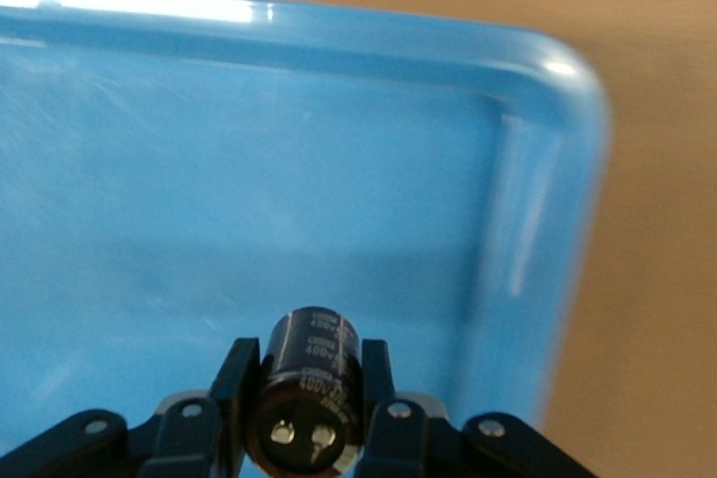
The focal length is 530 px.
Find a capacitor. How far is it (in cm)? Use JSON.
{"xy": [306, 395], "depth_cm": 12.7}
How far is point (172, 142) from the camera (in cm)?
22.0
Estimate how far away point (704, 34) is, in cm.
20.4
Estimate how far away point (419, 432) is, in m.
0.111
